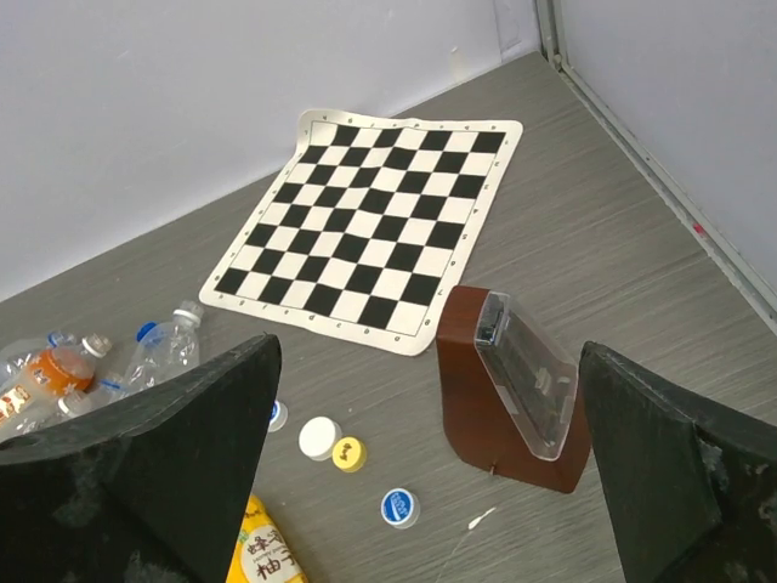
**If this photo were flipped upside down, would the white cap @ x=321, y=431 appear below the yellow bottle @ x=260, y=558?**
Yes.

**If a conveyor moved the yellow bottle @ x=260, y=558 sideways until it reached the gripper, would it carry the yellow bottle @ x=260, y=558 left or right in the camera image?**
Right.

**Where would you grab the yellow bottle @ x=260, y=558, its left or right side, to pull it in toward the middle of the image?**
Right.

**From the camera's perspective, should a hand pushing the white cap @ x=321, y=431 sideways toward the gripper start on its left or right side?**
Left.

